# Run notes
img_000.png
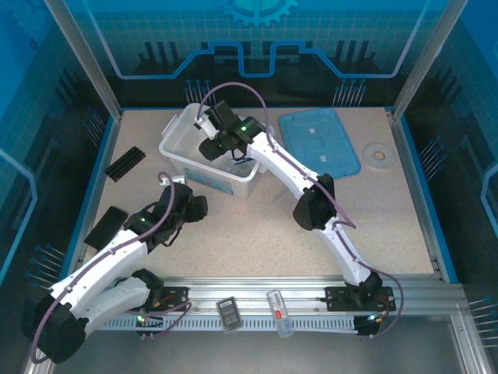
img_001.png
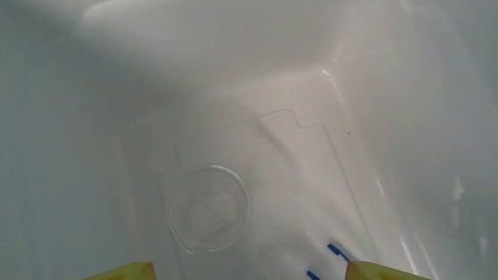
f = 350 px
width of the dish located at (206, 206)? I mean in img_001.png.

The dish located at (206, 206) is roughly 2.4 in across.

